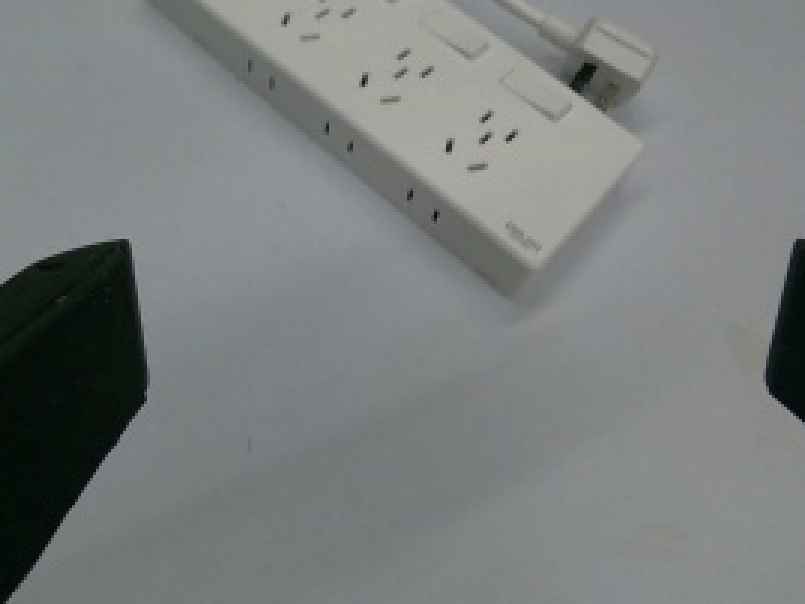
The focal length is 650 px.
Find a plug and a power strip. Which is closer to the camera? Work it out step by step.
Plug: pixel (608, 64), depth ≈ 27.9 cm
Power strip: pixel (468, 136), depth ≈ 25.0 cm
Depths: 25.0 < 27.9
Closer to the camera: power strip
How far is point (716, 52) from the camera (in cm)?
34.0
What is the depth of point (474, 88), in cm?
26.4
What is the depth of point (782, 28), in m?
0.362
